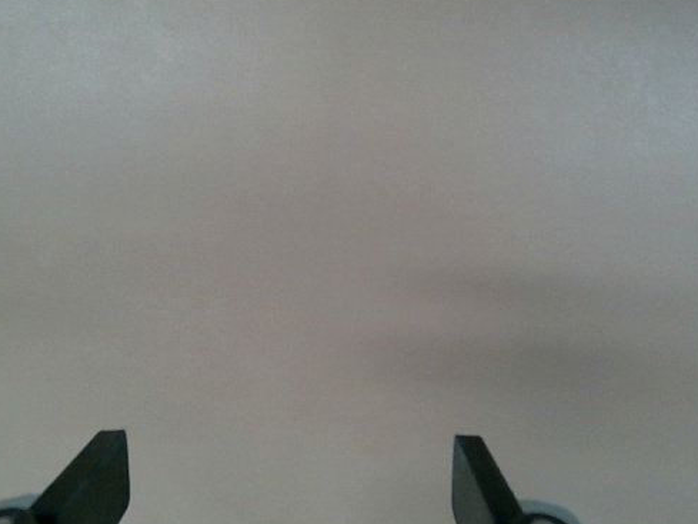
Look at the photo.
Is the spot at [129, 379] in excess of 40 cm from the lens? yes
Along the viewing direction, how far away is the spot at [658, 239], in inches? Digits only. 22.9
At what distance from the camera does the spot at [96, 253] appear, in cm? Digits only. 56.3
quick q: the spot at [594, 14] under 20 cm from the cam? no
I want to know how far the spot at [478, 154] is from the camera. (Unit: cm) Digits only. 55.5
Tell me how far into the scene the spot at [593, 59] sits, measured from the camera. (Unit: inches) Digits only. 21.1
